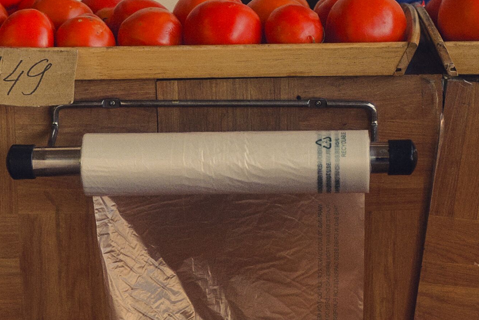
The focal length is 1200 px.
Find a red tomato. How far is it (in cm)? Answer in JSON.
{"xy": [366, 19], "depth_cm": 115.7}
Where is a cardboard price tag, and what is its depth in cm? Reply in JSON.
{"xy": [8, 76], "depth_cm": 113.6}
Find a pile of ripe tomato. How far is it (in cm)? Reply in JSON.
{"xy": [146, 19], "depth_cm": 118.2}
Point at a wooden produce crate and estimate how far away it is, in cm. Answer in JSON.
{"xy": [202, 60], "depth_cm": 113.6}
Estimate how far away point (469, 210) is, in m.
1.14
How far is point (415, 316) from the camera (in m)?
1.16
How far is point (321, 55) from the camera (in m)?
1.13
